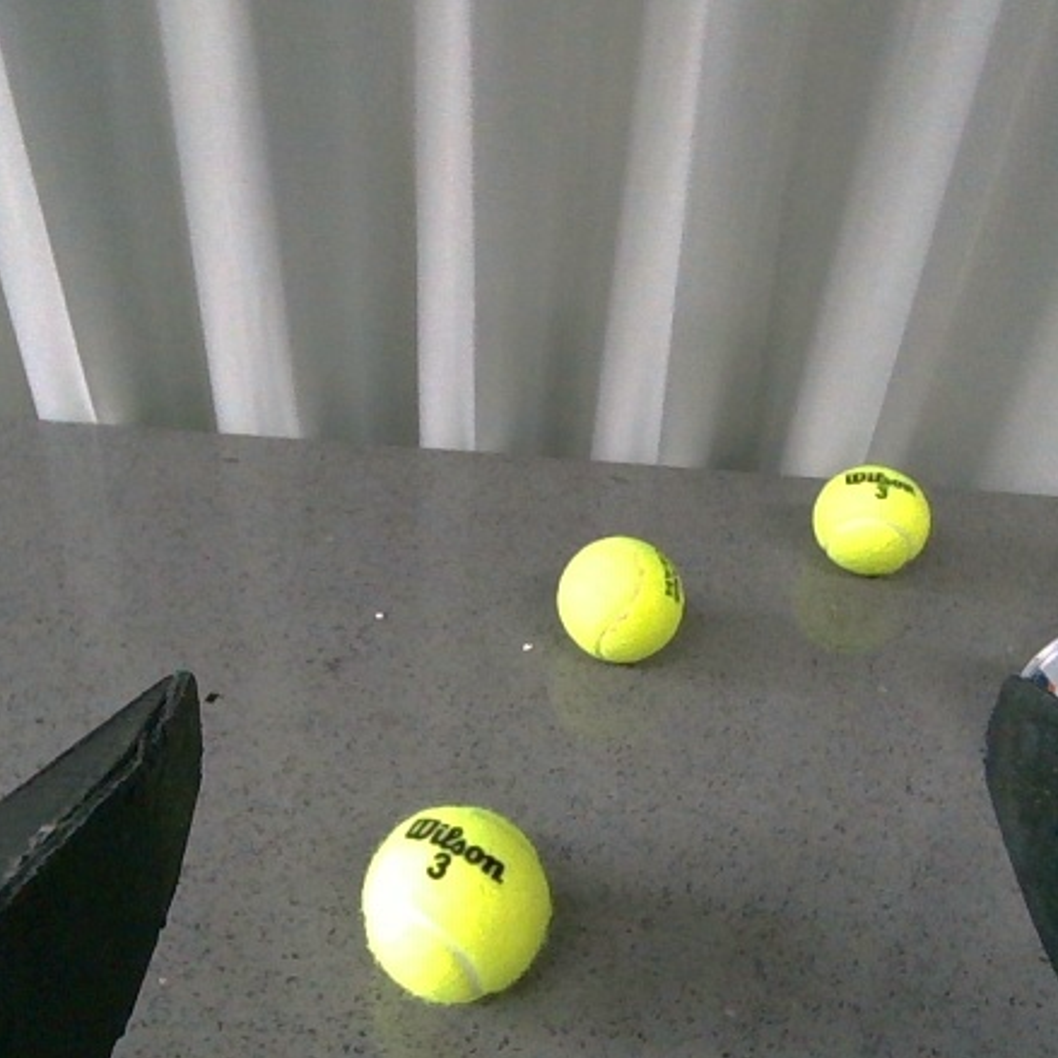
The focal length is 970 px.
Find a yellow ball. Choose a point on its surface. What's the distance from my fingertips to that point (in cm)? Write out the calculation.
Where the fingertips would meet: at (582, 715), depth ≈ 10.2 cm
Yellow ball: at (454, 902), depth ≈ 32.0 cm
Ahead = object depth - fingertip depth = 32.0 - 10.2 = 21.8 cm
Right of the fingertips ≈ -2.4 cm
Down from the fingertips ≈ 10.9 cm
Distance = √(ahead² + right² + down²) = √(21.8² + (-2.4)² + 10.9²) = 24.5 cm
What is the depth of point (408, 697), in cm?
49.0
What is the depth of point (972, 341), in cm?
65.3
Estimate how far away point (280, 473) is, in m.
0.687
